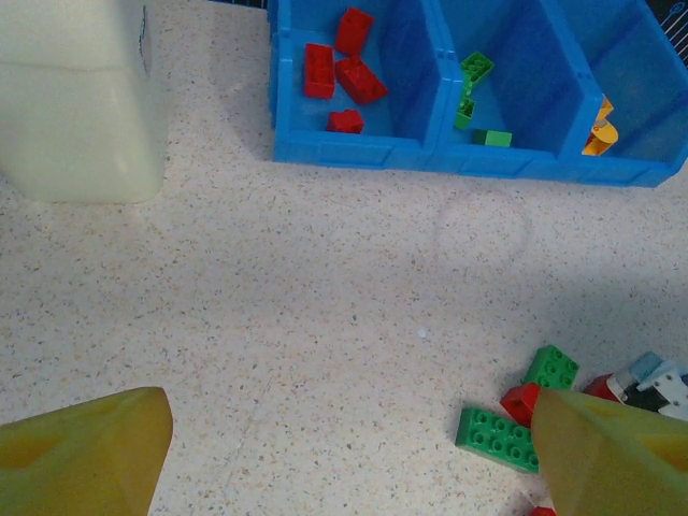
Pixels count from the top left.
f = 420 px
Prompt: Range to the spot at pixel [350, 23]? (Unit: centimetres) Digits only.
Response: 49.1

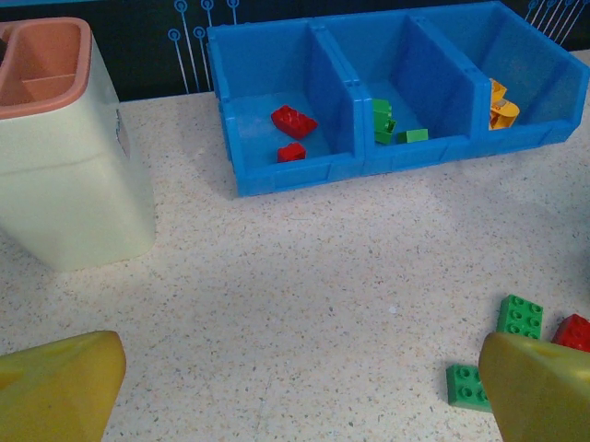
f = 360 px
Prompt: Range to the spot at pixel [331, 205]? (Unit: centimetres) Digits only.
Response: 44.9

